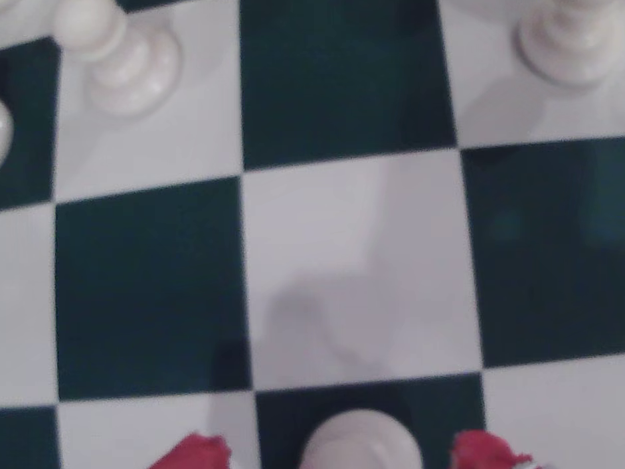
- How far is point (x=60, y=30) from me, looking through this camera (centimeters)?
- Maybe 12.3 centimeters.
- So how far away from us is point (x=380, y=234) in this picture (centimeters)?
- About 13.4 centimeters from the camera.
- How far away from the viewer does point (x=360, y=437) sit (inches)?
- Roughly 4.3 inches from the viewpoint.
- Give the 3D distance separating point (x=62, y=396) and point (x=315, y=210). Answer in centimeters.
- Approximately 5.6 centimeters.
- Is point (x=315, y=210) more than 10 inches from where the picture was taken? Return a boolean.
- false
